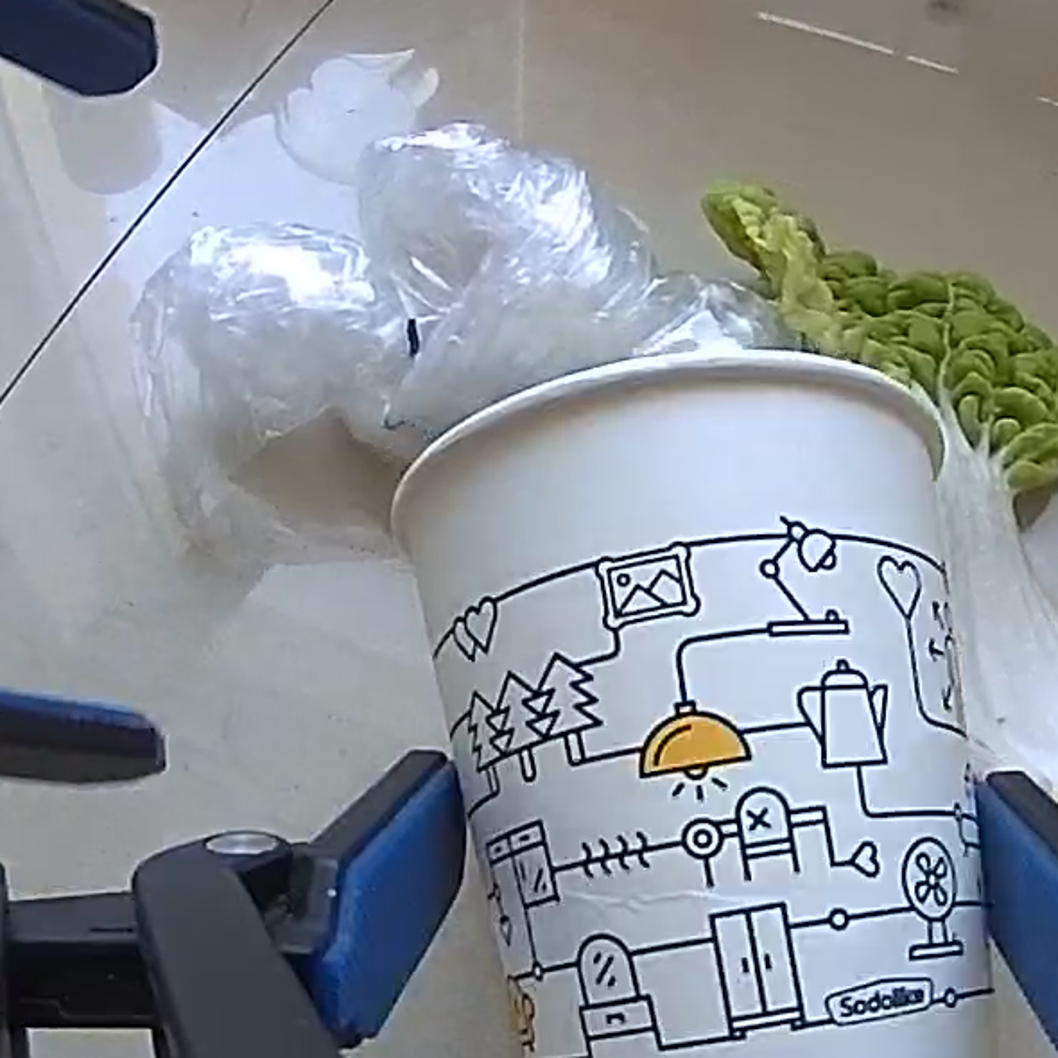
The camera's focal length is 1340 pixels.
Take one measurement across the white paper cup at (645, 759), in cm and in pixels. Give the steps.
True span ≈ 5.1 cm
Opposite edges: (459, 776), (966, 731)
Apparent span = √((966 − 459)² + (776 − 731)²) = 509 px
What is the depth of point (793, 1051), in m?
0.111
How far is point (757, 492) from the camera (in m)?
0.126
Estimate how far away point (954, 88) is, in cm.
32.4
